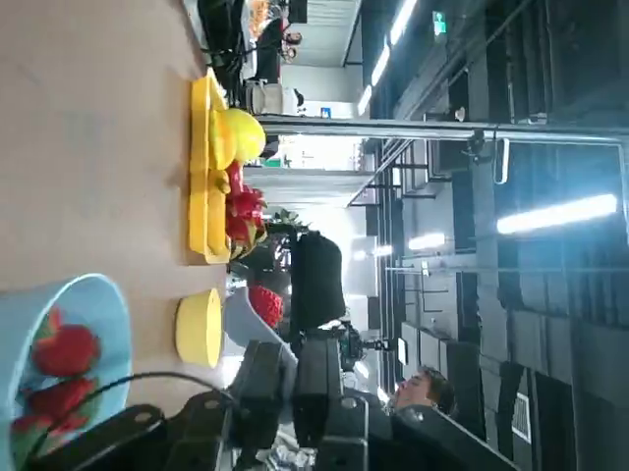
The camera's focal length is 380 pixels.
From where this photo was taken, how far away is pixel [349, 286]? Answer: Around 704.3 cm.
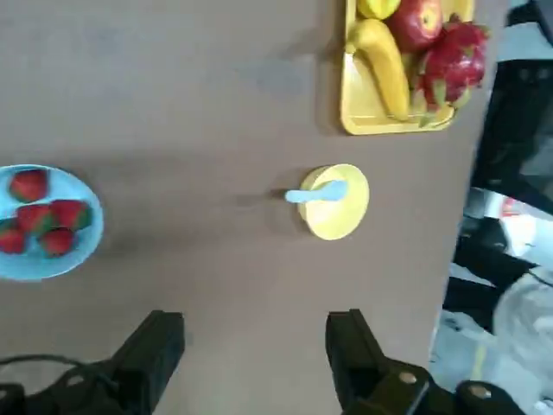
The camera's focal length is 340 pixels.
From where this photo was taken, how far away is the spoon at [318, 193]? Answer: Around 48.5 cm.
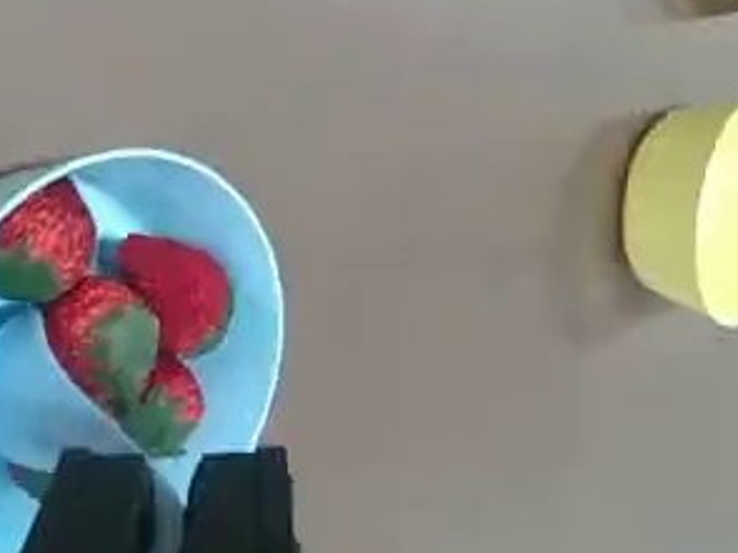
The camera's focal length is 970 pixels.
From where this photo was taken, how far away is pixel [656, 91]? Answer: Around 52.3 cm.
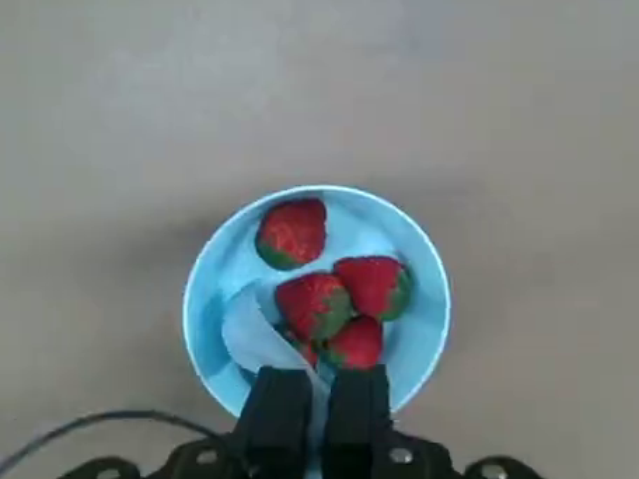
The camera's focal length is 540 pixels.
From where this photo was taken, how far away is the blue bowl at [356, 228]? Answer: Around 27.3 cm.
